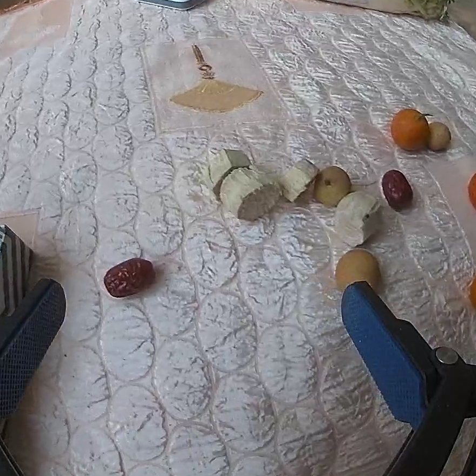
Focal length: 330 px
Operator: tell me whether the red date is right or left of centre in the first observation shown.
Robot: Left
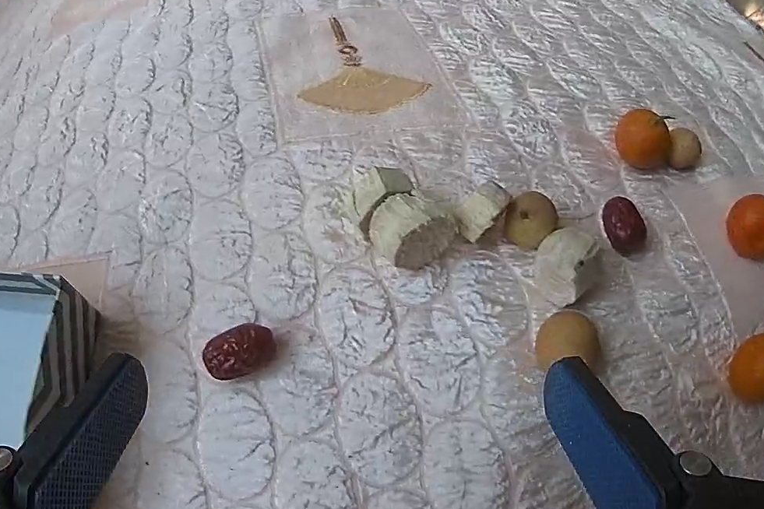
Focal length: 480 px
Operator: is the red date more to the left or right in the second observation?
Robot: Left
